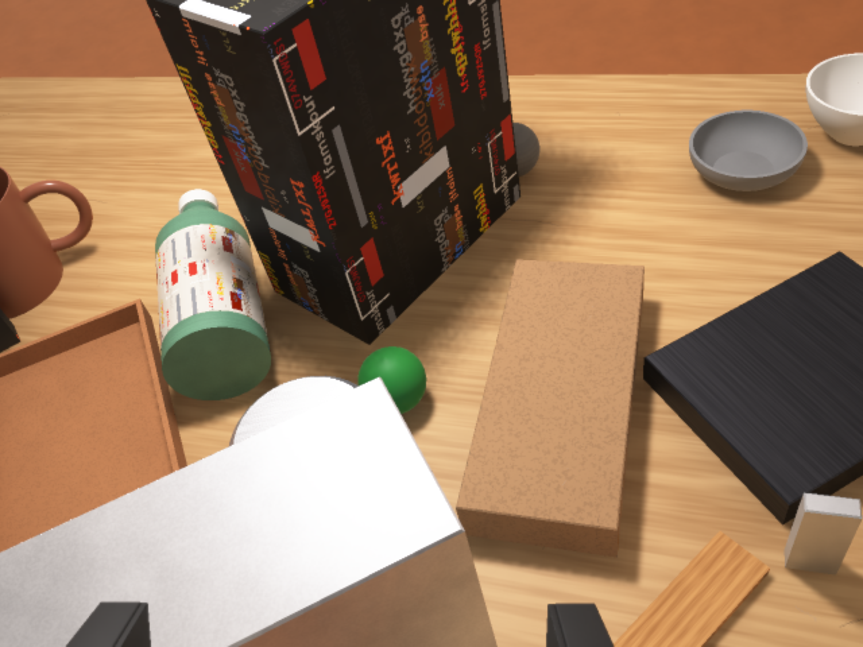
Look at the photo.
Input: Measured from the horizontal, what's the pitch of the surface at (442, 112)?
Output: 90°
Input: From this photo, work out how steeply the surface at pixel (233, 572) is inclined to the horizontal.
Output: 0°
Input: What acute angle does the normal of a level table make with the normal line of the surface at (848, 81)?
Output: 63°
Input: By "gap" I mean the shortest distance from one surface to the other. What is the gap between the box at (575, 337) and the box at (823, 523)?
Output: 8.2 centimetres
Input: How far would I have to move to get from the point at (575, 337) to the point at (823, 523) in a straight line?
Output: 17.3 centimetres
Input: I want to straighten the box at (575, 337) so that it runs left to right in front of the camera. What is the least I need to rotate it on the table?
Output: 76°
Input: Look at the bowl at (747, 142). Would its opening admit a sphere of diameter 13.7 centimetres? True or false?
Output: false
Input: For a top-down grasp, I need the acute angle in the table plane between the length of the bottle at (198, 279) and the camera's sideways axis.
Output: 74°
